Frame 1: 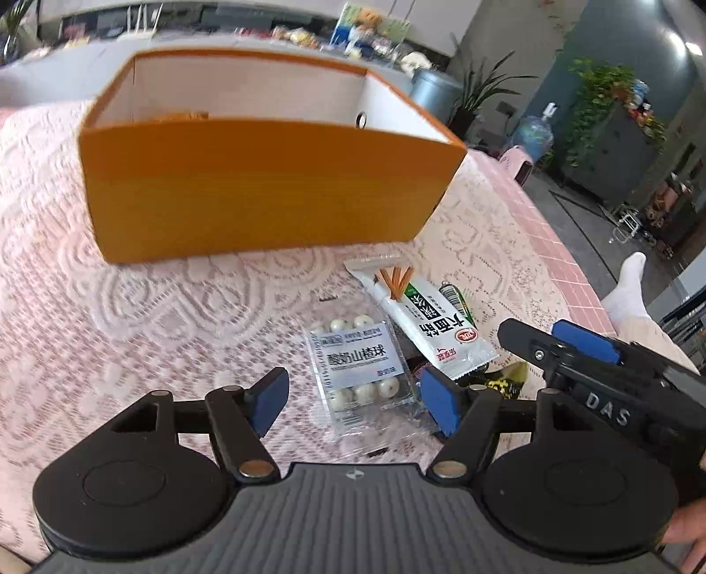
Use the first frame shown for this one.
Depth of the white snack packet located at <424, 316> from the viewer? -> 0.248 meters.
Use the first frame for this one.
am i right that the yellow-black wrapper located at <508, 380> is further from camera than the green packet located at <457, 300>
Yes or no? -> No.
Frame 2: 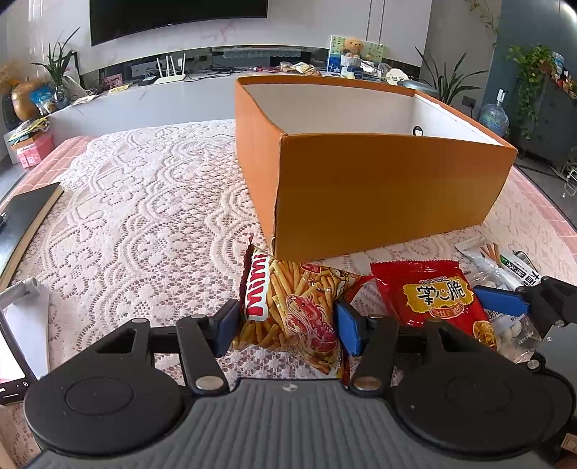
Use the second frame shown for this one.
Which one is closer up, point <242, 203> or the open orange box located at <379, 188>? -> The open orange box located at <379, 188>.
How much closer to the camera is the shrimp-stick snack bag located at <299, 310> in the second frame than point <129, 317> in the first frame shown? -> 0.059 meters.
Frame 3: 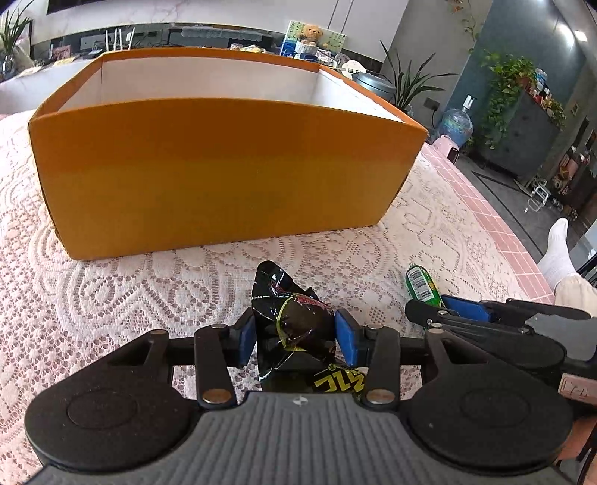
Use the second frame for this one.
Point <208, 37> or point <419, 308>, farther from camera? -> Point <208, 37>.
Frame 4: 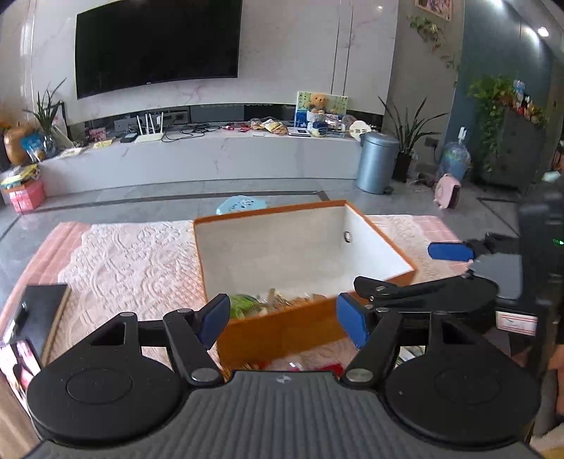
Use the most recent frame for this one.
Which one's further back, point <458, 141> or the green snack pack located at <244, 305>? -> Point <458, 141>.
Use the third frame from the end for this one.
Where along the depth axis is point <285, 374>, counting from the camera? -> 0.162 meters.
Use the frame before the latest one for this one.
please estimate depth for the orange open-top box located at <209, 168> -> 0.159 meters.
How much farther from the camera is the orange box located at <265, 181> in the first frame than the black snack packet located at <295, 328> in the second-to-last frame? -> 0.073 meters.
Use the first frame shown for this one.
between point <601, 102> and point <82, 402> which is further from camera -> Point <601, 102>.
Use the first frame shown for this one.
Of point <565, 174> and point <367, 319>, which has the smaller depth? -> Point <367, 319>.
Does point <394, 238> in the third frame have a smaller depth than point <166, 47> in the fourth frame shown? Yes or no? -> Yes.
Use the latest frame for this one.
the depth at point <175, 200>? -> 1.500 meters.
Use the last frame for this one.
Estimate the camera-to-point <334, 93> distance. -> 1.745 meters.
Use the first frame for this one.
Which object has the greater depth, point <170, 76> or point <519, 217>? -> Point <519, 217>.
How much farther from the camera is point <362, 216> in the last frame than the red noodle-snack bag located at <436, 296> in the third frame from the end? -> 0.282 meters.
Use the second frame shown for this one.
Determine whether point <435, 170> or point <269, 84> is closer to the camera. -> Point <435, 170>.
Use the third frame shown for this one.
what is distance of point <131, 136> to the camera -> 0.120 meters.
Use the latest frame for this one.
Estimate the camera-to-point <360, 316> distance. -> 0.109 meters.
